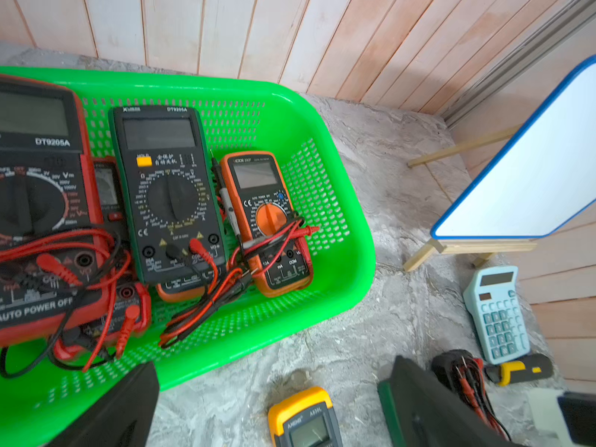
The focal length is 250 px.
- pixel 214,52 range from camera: 15.2 inches.
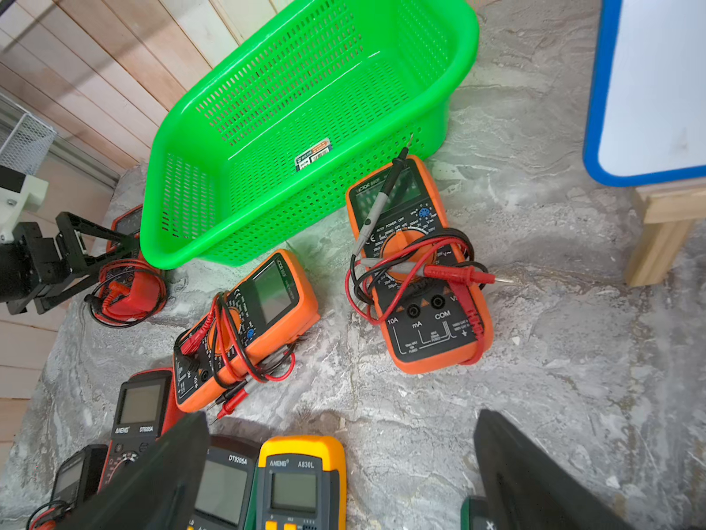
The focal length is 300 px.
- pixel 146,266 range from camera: 14.9 inches.
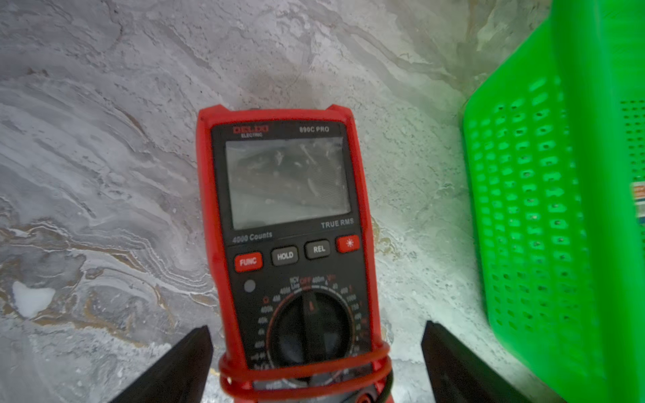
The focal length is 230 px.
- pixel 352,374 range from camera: 3.7 inches.
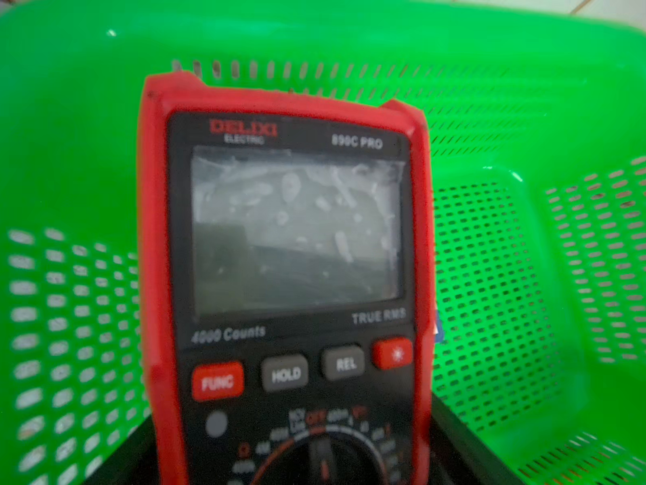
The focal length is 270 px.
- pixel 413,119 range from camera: 2.9 inches.
